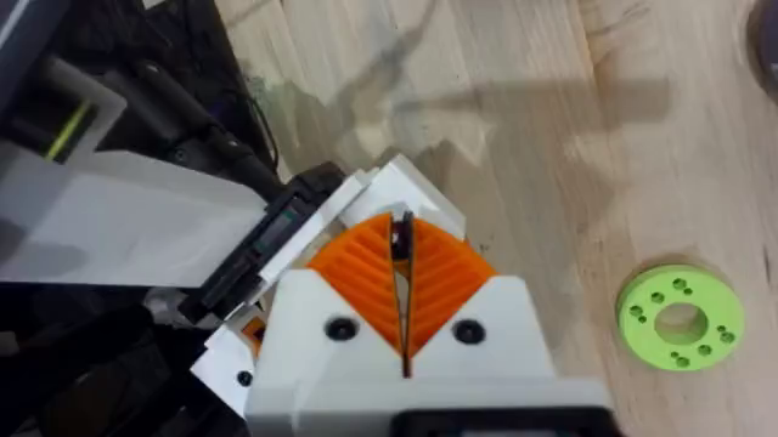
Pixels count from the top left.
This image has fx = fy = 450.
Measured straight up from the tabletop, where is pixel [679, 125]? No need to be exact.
0 cm.
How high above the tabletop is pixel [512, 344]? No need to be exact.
30 cm.
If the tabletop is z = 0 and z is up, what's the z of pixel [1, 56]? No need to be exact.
30 cm.
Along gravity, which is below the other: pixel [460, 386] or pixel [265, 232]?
Pixel [265, 232].
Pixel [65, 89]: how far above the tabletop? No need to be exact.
28 cm.
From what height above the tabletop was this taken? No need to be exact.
38 cm.
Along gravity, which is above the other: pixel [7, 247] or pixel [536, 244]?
Pixel [7, 247].
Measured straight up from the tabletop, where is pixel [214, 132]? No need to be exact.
16 cm.
